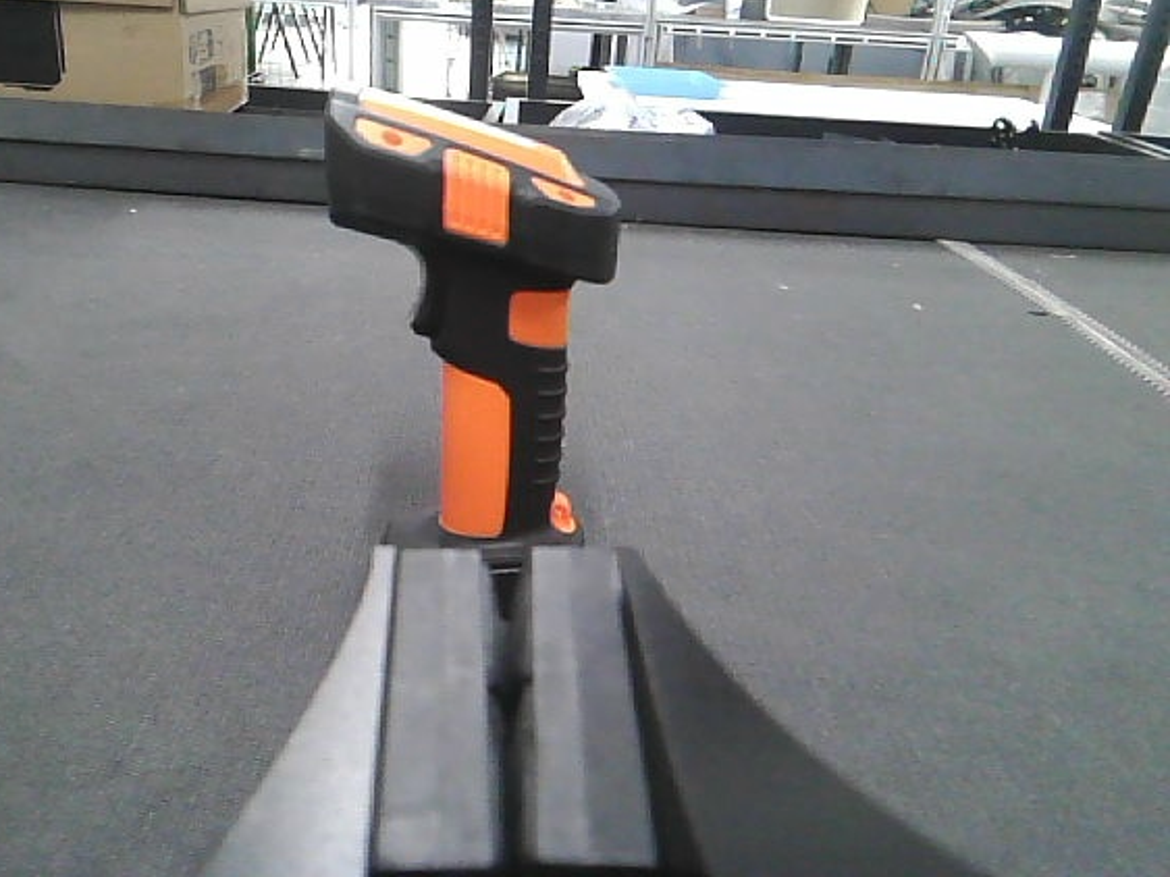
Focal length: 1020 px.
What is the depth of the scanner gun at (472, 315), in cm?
37.5
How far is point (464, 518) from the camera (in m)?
0.38
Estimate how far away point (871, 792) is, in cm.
31.7
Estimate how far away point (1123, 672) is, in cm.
37.5
